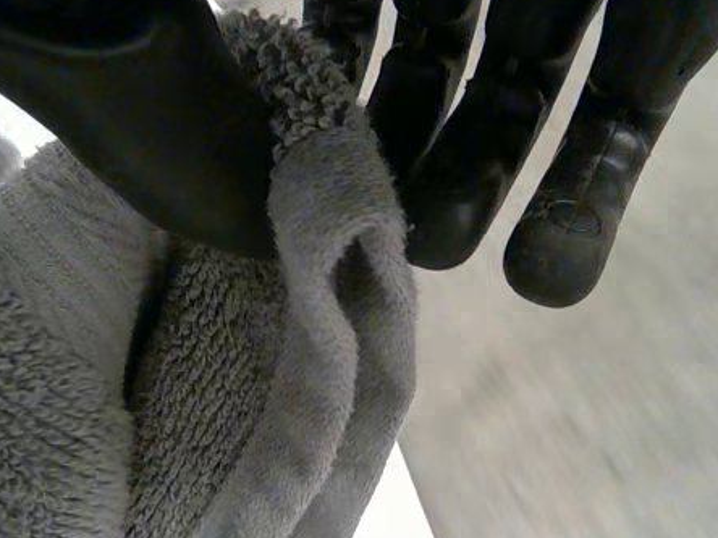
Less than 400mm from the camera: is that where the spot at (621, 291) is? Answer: no
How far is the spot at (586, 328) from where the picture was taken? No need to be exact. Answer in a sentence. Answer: The camera is 545mm from the spot at (586, 328).
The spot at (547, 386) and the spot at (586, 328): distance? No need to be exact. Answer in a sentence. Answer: My estimate is 60mm.
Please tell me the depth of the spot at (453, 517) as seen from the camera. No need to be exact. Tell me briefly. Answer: Roughly 555mm.
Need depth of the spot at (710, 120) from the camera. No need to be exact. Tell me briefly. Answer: Estimated at 539mm.
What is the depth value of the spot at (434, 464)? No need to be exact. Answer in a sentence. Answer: It's roughly 577mm from the lens.
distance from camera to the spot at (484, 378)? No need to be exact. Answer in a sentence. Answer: The depth is 576mm.
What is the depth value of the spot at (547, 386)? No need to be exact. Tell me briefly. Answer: Looks like 548mm.
